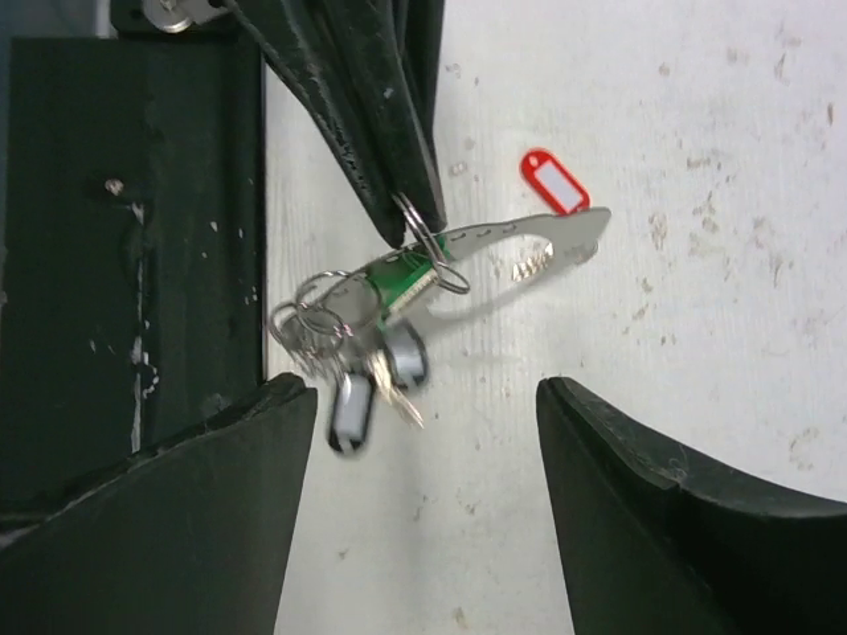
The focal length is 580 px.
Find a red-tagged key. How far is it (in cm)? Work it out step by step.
Position in the image: (545, 175)
Edge pixels: (527, 154), (578, 209)
Size in pixels = √((578 − 527)² + (209 − 154)²) = 75 px
True size ≈ 4.4 cm
Depth = focal length × true size / size in pixels = 580 × 4.4 / 75 = 34.0 cm
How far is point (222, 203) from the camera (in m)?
0.318
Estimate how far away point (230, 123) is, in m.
0.323
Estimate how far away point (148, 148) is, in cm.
31.7
